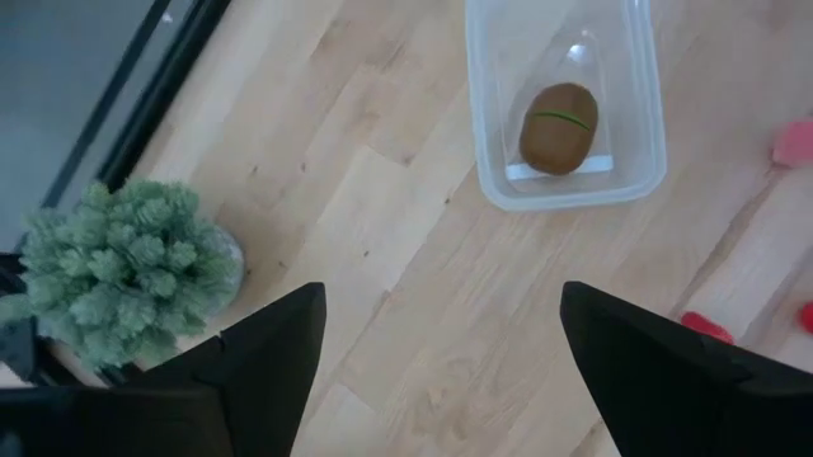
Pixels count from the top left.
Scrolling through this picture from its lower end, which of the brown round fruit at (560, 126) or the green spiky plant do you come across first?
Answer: the green spiky plant
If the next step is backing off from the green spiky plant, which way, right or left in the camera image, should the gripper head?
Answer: right
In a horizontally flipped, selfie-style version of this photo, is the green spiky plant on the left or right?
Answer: right
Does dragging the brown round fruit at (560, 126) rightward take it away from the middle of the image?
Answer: yes
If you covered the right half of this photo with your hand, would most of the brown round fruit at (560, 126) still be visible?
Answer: no
